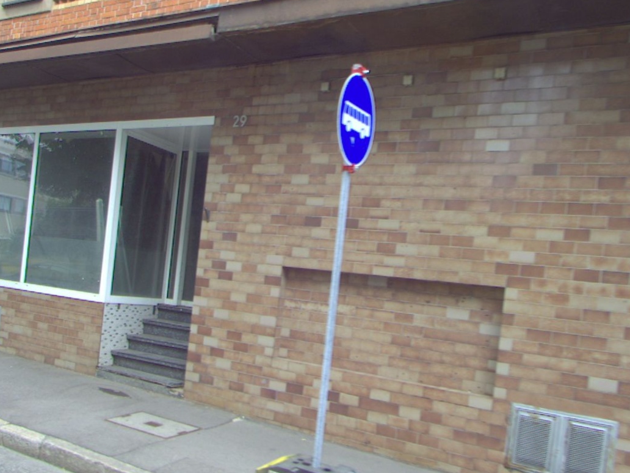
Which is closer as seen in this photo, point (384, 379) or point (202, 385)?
point (384, 379)

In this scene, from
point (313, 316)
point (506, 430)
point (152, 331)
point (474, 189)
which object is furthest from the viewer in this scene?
point (152, 331)

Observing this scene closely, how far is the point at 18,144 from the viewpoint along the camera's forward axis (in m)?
10.1

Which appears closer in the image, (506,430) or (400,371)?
(506,430)

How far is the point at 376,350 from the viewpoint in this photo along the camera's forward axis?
574 centimetres

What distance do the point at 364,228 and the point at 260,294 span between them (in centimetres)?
131

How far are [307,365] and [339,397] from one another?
51cm

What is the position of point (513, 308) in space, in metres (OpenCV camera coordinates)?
(1.66, 0.59, 5.13)

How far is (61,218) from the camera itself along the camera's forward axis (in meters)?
11.0

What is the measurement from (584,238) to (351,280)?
2083 mm

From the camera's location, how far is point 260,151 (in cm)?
648

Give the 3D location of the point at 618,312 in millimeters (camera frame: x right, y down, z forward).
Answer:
(2367, 578, 4805)

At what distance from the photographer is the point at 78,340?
24.5 ft

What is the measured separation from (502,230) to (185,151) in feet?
15.6

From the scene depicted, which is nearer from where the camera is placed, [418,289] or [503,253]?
[503,253]

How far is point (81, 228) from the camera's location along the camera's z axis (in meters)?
11.3

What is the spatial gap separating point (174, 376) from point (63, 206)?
17.9 ft

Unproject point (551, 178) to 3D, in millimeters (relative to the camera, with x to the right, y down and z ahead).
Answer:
(1941, -444, 5141)

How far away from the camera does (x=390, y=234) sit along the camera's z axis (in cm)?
567

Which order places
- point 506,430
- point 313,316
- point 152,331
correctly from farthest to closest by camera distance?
point 152,331
point 313,316
point 506,430

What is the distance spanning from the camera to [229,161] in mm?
6662

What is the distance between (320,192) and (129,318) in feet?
10.8

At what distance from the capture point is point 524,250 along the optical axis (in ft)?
16.9
